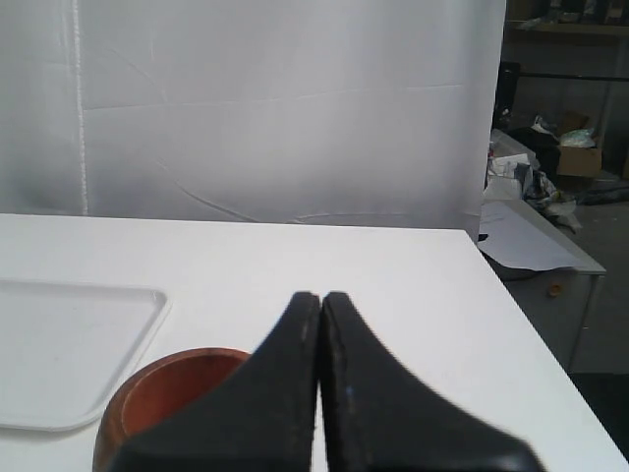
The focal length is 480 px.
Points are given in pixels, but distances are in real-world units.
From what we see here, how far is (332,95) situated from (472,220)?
1.005 ft

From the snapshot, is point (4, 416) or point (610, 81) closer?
point (4, 416)

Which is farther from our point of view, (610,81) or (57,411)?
(610,81)

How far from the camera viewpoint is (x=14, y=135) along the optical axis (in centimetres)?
75.7

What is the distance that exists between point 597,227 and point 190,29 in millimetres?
2042

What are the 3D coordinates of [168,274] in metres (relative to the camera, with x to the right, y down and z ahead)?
(-0.172, 0.069, 0.572)

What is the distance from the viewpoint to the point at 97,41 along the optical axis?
0.71m

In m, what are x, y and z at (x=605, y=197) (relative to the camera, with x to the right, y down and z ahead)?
(1.434, -0.094, 2.409)

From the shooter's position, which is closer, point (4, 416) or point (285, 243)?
point (4, 416)

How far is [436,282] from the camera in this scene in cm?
57.9

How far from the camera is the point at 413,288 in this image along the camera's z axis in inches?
22.26

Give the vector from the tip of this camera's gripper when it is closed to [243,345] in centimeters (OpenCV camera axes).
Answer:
(-6.9, 8.9, 33.9)

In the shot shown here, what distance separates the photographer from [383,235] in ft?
2.30

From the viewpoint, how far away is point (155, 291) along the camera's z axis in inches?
20.94

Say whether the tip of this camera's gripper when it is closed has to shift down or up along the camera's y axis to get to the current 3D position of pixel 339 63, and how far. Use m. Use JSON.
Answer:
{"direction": "up", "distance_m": 0.259}

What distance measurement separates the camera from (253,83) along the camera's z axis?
729mm

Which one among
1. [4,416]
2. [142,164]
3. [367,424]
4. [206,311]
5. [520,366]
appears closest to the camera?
[367,424]

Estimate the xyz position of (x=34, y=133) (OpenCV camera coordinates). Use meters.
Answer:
(-0.433, -0.128, 0.756)

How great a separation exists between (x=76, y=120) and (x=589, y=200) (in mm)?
2368

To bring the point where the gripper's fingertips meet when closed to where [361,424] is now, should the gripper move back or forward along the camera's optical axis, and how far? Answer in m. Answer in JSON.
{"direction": "back", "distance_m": 0.059}

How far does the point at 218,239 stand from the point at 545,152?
7.107 feet

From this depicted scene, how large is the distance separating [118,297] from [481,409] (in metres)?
0.37

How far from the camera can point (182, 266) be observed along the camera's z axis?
0.59m

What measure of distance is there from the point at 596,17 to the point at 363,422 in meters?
2.98

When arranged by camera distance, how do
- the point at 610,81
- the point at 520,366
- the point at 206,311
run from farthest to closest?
the point at 610,81 → the point at 206,311 → the point at 520,366

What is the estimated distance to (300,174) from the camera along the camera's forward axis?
0.78 meters

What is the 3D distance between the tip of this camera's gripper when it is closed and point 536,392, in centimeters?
36.7
